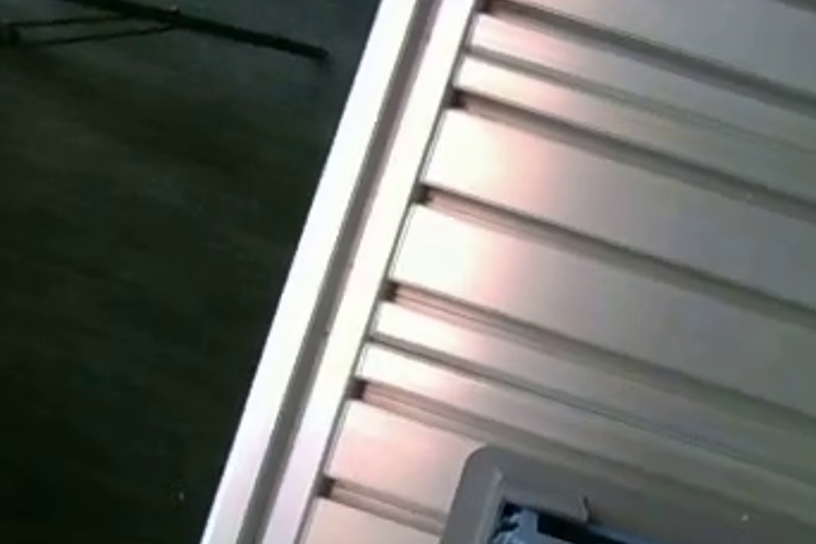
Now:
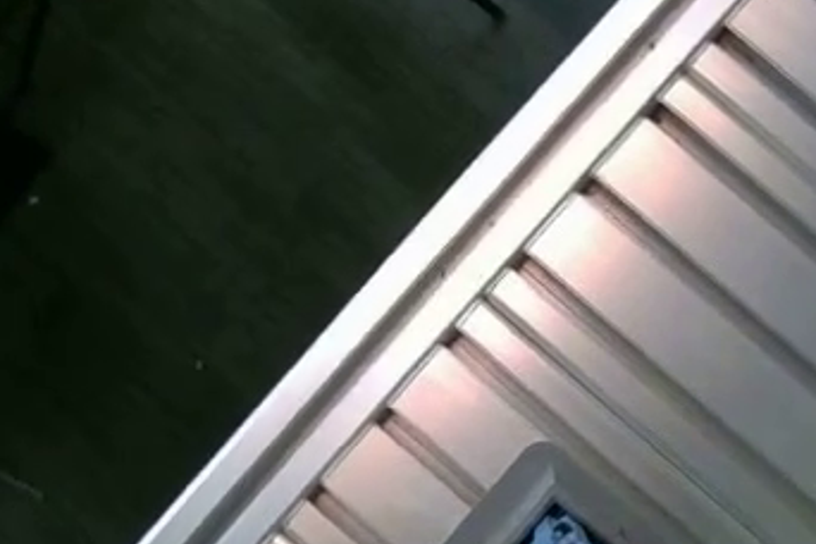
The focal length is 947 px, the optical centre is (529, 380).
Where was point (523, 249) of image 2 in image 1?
[388, 277]
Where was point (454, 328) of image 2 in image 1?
[355, 378]
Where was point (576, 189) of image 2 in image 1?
[413, 201]
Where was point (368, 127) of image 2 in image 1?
[242, 210]
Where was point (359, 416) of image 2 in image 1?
[302, 495]
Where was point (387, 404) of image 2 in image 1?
[324, 473]
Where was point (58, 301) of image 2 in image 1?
[23, 494]
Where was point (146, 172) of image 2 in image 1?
[54, 339]
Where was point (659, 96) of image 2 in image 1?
[454, 83]
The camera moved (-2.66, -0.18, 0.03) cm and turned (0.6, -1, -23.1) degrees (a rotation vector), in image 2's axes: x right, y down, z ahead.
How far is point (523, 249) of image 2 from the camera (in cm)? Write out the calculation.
Same point in image 1: (388, 277)
Lens distortion: small
Corrected for the turn = (388, 277) rotated by (-0.6, 1, 23.1) degrees = (454, 243)
Disparity in x = 454 − 523 = -69 px
Pixels from centre = 454 − 529 = -75 px
Depth = (focal length × move right − pixels from centre × move ahead) / disparity = (947 × (-2.66) − (-75) × 0.03) / (-69) = (-2519.02 − (-2.25)) / (-69) = -2516.77 / (-69) = 36.5 cm
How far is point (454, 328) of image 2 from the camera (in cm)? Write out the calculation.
Same point in image 1: (355, 378)
Lens distortion: small
Corrected for the turn = (355, 378) rotated by (-0.6, 1, 23.1) degrees = (384, 323)
Disparity in x = 384 − 454 = -70 px
Pixels from centre = 384 − 529 = -145 px
Depth = (focal length × move right − pixels from centre × move ahead) / disparity = (947 × (-2.66) − (-145) × 0.03) / (-70) = (-2519.02 − (-4.35)) / (-70) = -2514.67 / (-70) = 35.9 cm
